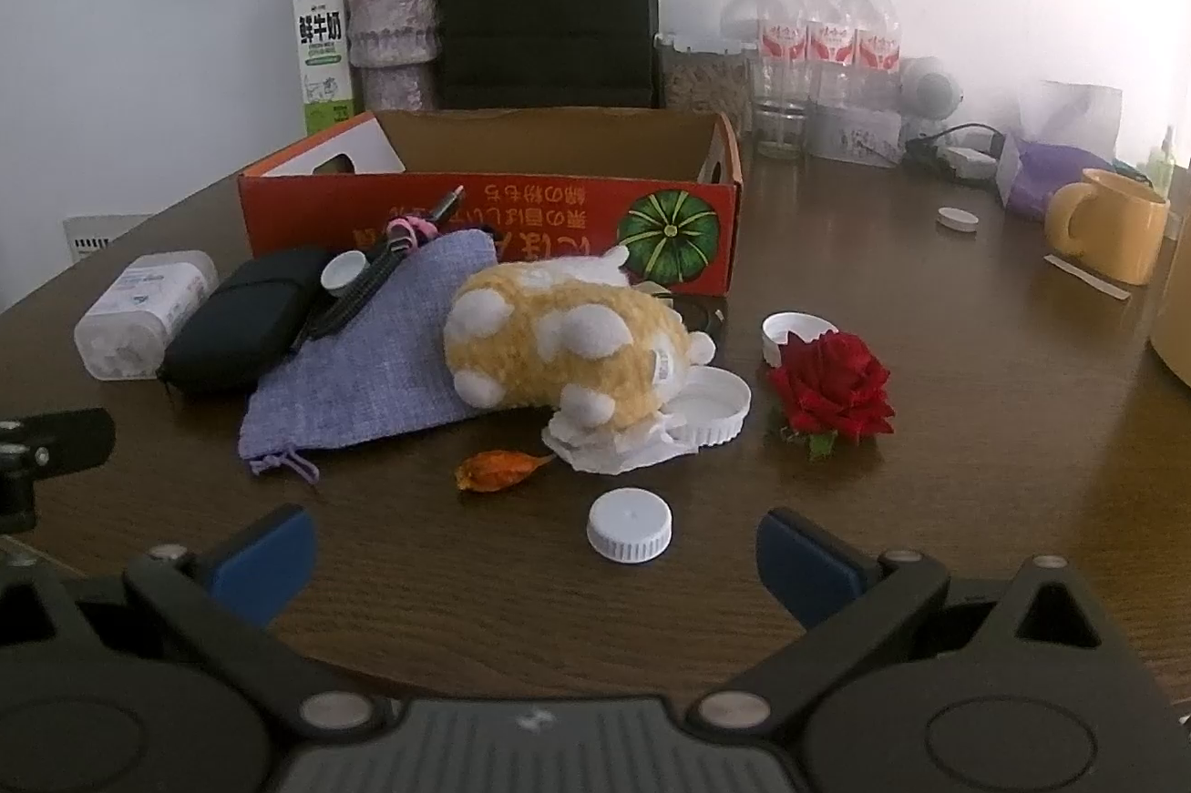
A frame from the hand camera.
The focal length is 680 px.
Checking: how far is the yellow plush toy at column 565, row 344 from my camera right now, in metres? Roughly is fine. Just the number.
0.25

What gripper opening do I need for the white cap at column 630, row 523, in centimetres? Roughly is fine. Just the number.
3

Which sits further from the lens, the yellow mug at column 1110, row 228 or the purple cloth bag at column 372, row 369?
yellow mug

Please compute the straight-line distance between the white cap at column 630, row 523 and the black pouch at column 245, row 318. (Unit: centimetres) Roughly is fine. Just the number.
23

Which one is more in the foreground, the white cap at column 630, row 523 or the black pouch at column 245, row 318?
white cap

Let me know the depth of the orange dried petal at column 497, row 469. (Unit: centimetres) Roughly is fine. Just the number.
26

